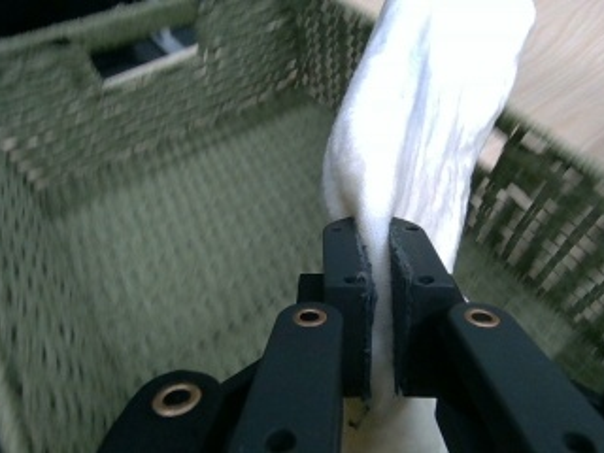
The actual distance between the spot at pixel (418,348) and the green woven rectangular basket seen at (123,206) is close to 314 millimetres.
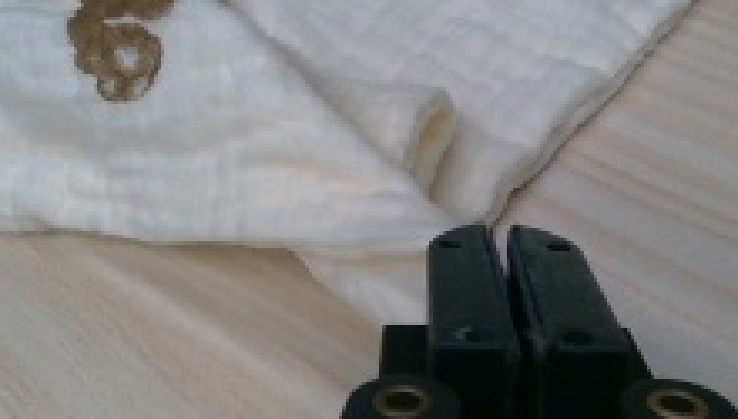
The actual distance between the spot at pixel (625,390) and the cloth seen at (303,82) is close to 109 millimetres.
